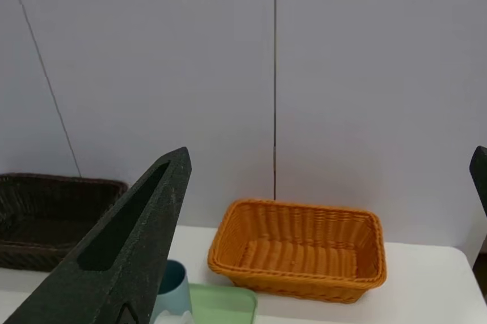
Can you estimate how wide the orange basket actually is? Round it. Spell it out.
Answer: Seven inches.
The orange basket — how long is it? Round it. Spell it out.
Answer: Twelve inches.
